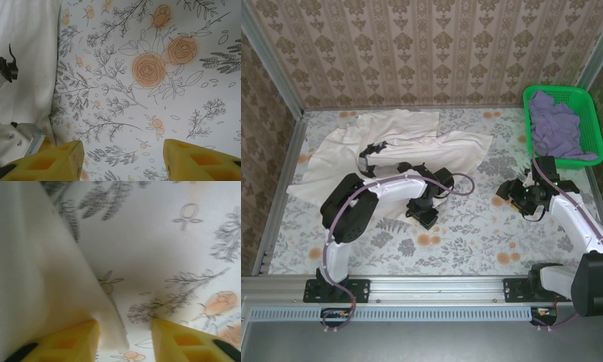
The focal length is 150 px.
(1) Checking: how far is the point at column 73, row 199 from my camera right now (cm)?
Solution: Approximately 5.5 cm.
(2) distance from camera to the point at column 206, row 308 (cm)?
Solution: Approximately 8.4 cm.
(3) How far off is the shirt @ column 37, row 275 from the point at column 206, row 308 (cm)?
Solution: Approximately 9.1 cm.
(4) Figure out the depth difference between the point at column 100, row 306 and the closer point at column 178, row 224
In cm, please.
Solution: Approximately 2.2 cm.
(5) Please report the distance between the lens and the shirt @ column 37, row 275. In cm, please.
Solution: Approximately 6.6 cm.
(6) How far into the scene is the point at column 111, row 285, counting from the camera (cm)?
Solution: Approximately 7.6 cm.
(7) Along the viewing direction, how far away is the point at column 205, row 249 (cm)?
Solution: Approximately 6.5 cm.
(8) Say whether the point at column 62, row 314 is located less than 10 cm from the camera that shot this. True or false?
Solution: True.
